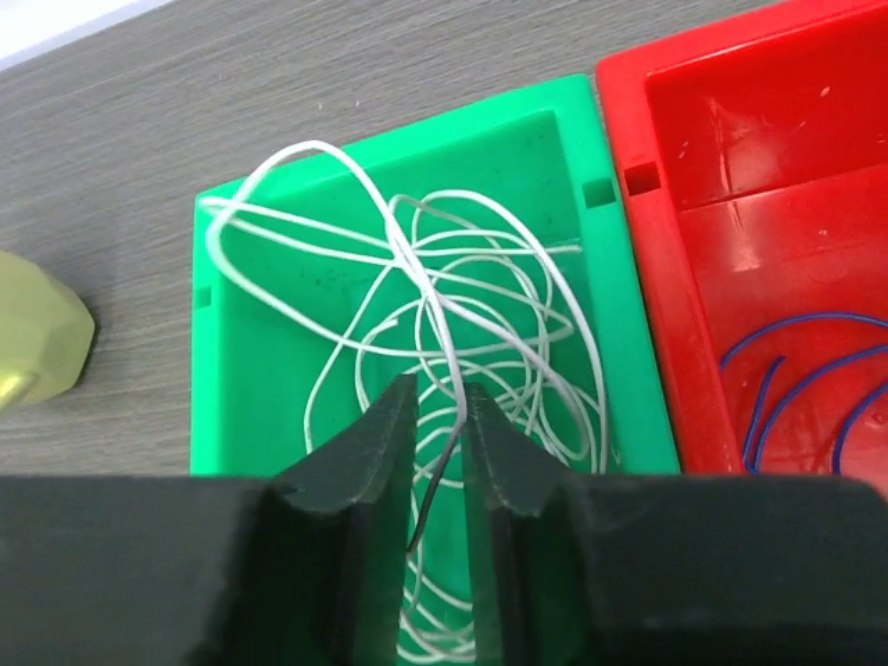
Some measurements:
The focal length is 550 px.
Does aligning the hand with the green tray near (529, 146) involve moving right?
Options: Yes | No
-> Yes
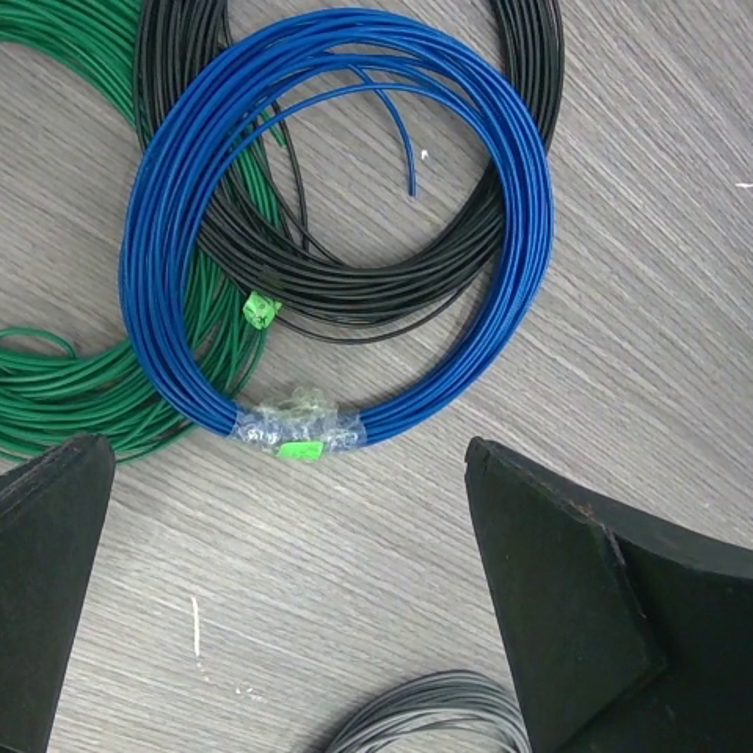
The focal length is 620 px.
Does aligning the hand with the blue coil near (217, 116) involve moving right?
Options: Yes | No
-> No
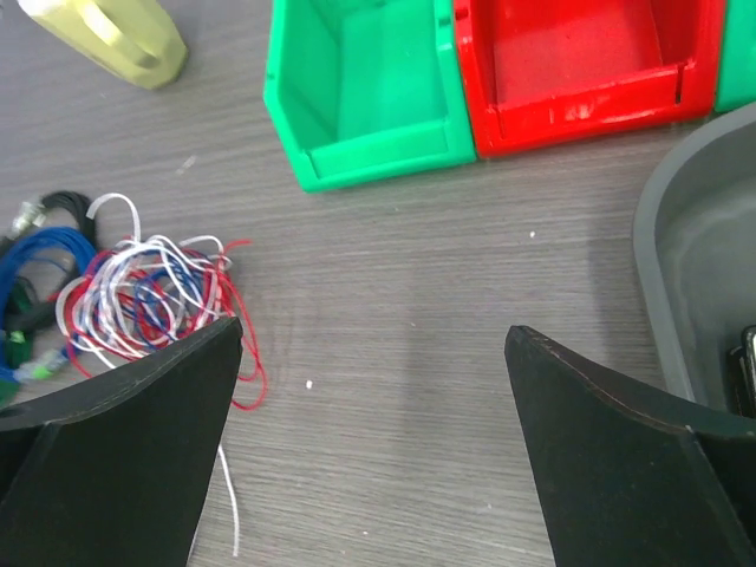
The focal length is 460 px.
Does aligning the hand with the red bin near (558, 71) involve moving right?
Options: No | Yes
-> Yes
